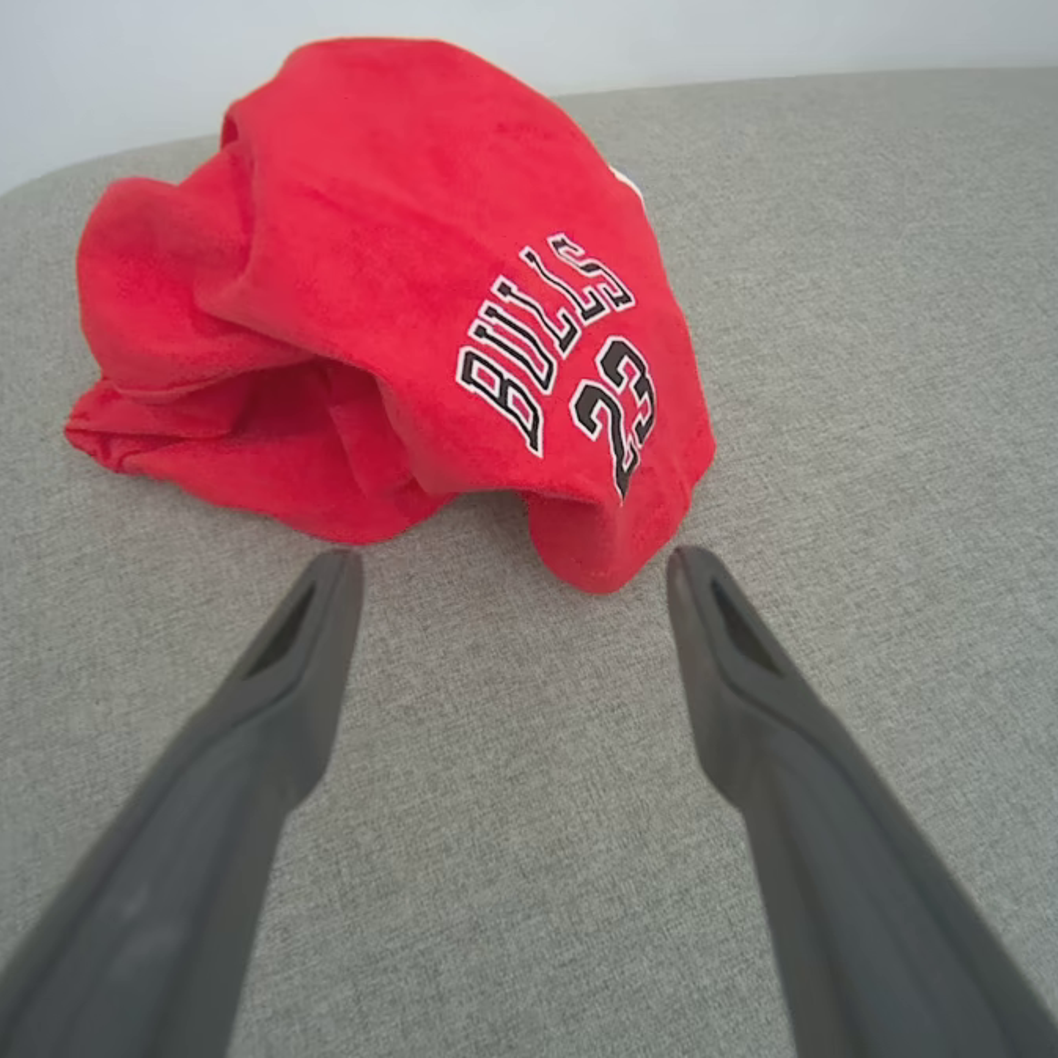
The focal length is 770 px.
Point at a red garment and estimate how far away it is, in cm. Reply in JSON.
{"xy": [385, 318], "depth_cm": 14.5}
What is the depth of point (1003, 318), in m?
0.313
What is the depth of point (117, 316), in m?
0.177
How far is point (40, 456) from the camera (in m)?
0.248
